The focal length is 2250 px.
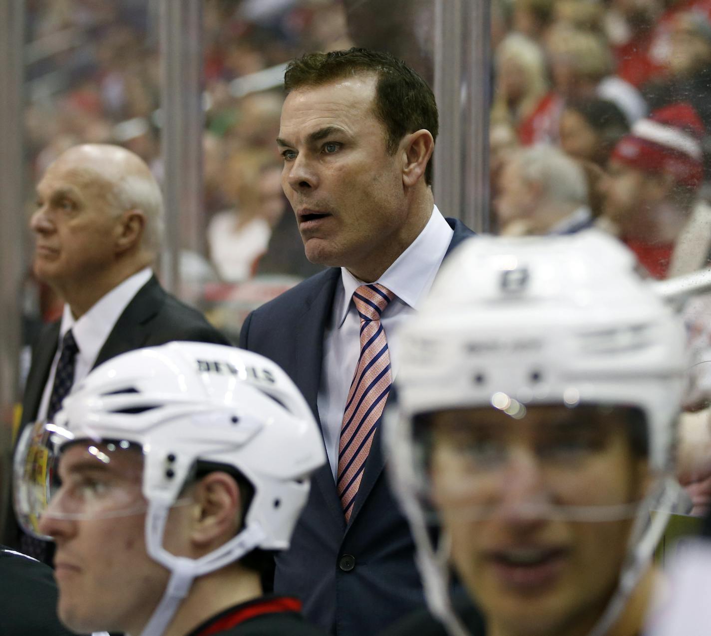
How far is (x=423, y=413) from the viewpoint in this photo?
91.7 inches

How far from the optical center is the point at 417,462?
2.34 metres

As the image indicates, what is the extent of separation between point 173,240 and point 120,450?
6283 millimetres

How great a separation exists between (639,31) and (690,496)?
207cm

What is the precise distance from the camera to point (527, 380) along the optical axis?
7.20ft

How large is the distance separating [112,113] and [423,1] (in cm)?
327

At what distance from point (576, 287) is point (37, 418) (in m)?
4.35

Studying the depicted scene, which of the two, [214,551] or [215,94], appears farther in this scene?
[215,94]

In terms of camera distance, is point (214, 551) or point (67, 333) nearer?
point (214, 551)

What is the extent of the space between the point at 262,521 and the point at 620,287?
3.04ft

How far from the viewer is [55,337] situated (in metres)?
6.79

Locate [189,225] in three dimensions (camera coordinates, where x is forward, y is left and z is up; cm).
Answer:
(936, 69, 39)

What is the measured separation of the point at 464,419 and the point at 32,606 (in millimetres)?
1499

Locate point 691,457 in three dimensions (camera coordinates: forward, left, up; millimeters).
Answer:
(4770, -714, -295)

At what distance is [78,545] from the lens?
304 centimetres

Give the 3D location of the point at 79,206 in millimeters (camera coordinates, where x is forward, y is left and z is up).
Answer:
(6617, 812, 329)

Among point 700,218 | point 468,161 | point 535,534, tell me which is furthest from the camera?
point 468,161

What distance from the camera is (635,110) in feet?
21.0

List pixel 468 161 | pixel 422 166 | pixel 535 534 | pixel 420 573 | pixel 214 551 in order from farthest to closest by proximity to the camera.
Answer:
pixel 468 161, pixel 422 166, pixel 420 573, pixel 214 551, pixel 535 534

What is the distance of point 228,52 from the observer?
918 centimetres

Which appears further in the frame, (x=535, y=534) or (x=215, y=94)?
(x=215, y=94)

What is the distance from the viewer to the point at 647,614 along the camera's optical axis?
7.41 ft

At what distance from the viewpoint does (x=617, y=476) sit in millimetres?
2215
